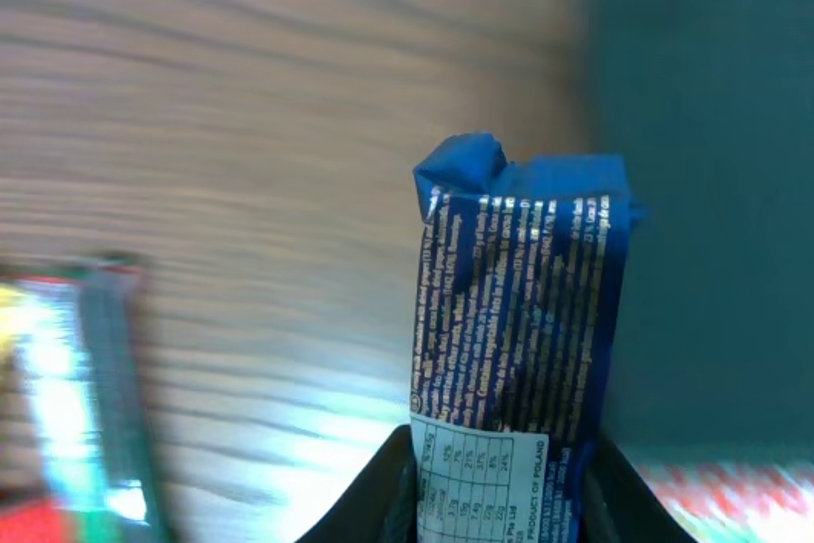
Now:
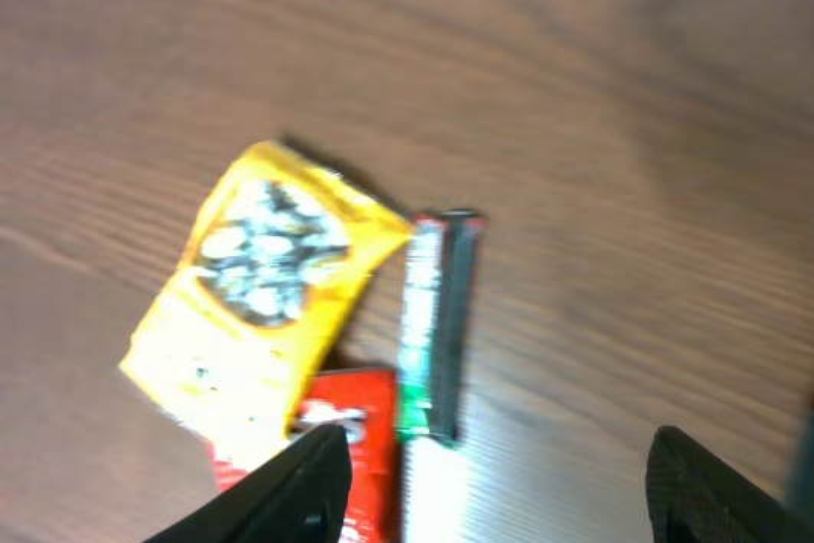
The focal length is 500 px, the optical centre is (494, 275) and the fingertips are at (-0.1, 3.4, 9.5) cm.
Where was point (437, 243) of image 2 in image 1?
[73, 315]
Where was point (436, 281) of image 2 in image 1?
[83, 367]
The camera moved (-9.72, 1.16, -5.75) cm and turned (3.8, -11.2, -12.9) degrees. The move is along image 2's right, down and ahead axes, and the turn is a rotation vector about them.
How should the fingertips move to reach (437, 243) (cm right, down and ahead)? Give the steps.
Match in image 1: (73, 315)
Lens distortion: small
With the camera's turn undone = (73, 315) rotated by (-3.8, 11.2, 12.9) degrees = (215, 268)
Parallax in x = 215 - 437 = -222 px
Pixels from centre = 215 - 494 = -279 px
Depth = (focal length × move right - pixels from centre × move ahead) / parallax = (500 × (-9.72) - (-279) × (-5.75)) / (-222) = (-4860 - 1604.25) / (-222) = -6464.25 / (-222) = 29.1 cm
Right of the camera = (x - centre x) × depth / focal length = (437 - 494) × 29.1 / 500 = -3.3 cm
Down from the camera = (y - centre y) × depth / focal length = (243 - 275) × 29.1 / 500 = -1.9 cm
From the fingertips = (right, down, depth) - fingertips = (-3.3, -1.9, 29.1) - (-0.1, 3.4, 9.5) = (-3.2, -5.3, 19.6) cm
Between the fingers? no
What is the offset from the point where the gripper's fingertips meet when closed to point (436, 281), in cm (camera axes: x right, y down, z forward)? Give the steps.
Match in image 1: (83, 367)
Lens distortion: small
With the camera's turn undone = (83, 367) rotated by (-3.8, 11.2, 12.9) degrees = (211, 314)
Parallax in x = 211 - 436 = -225 px
Pixels from centre = 211 - 494 = -283 px
Depth = (focal length × move right - pixels from centre × move ahead) / parallax = (500 × (-9.72) - (-283) × (-5.75)) / (-225) = (-4860 - 1627.25) / (-225) = -6487.25 / (-225) = 28.8 cm
Right of the camera = (x - centre x) × depth / focal length = (436 - 494) × 28.8 / 500 = -3.3 cm
Down from the camera = (y - centre y) × depth / focal length = (281 - 275) × 28.8 / 500 = 0.3 cm
From the fingertips = (right, down, depth) - fingertips = (-3.3, 0.3, 28.8) - (-0.1, 3.4, 9.5) = (-3.2, -3.1, 19.3) cm
Between the fingers? no
